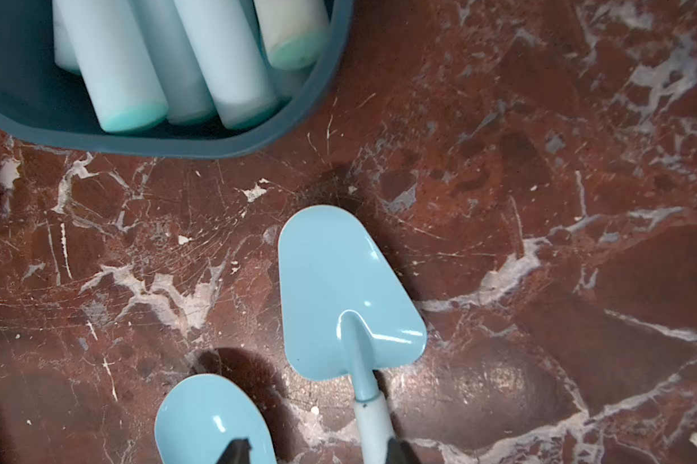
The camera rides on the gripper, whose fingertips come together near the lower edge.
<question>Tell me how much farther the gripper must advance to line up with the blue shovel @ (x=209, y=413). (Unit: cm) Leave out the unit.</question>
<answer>9.3</answer>
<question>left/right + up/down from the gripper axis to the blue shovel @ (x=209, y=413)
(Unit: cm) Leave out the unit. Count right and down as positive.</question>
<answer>(-6.4, 9.7)</answer>
